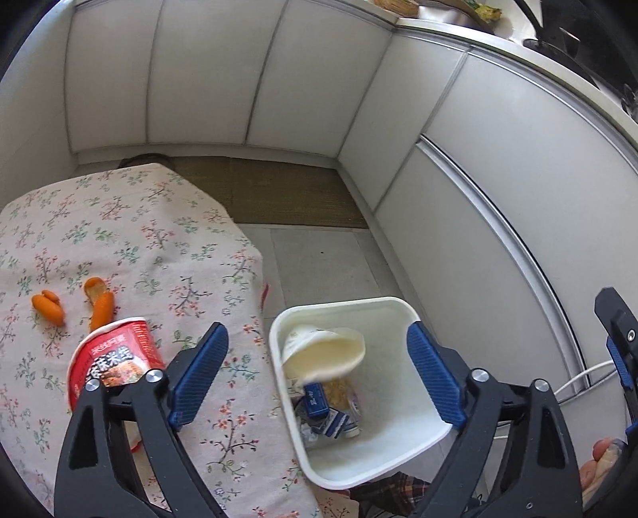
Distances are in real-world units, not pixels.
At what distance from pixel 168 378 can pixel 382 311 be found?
32.7cm

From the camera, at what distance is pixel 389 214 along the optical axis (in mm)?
723

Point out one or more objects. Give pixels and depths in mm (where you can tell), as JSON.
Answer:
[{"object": "white paper cup", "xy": [323, 352]}, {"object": "red noodle tub", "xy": [109, 358]}, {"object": "floral cloth", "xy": [132, 231], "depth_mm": 273}]

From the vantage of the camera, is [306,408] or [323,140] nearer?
[306,408]

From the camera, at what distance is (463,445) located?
0.133 feet

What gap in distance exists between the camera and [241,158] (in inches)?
36.00

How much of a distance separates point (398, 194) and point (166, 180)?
1.982 ft

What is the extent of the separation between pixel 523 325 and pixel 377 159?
0.66 m

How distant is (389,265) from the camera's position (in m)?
0.79

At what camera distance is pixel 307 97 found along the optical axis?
75.4 centimetres

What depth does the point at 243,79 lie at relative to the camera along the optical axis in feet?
2.08

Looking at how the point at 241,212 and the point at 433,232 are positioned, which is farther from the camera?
the point at 241,212

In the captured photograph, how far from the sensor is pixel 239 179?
32.82 inches

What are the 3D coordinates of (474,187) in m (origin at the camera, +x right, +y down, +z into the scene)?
(0.338, -0.159, 0.442)

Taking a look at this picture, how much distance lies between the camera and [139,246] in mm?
265

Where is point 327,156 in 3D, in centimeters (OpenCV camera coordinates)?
(4.0, -45.1, 100.5)

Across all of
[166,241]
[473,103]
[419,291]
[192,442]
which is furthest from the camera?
[419,291]

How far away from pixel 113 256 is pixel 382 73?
0.94m
